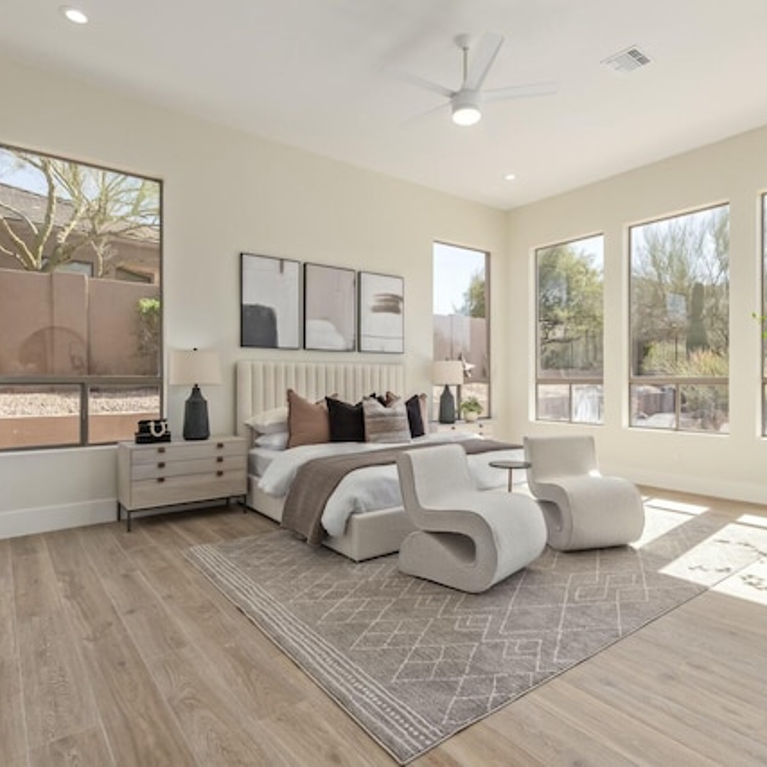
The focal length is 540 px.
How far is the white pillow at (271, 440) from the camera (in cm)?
470.3
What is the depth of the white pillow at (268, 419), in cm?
478.5
